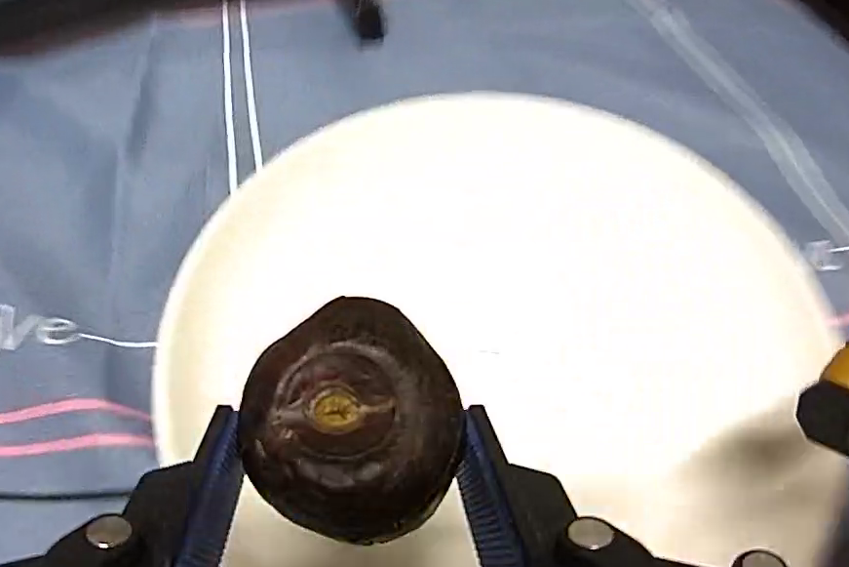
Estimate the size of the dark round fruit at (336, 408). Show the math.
Actual size ≈ 4.5 cm
Endpoints: (281, 339), (425, 519)
Size in pixels = sqrt((425 - 281)^2 + (519 - 339)^2) = 231 px
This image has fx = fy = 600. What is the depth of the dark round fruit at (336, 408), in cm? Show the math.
Depth = focal length * actual size / size in pixels = 600 * 4.5 / 231 = 11.7 cm
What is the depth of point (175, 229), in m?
0.27
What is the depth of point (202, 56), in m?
0.37
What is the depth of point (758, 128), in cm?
29.5
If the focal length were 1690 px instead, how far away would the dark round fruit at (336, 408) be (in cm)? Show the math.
Depth = focal length * actual size / size in pixels = 1690 * 4.5 / 231 = 32.9 cm
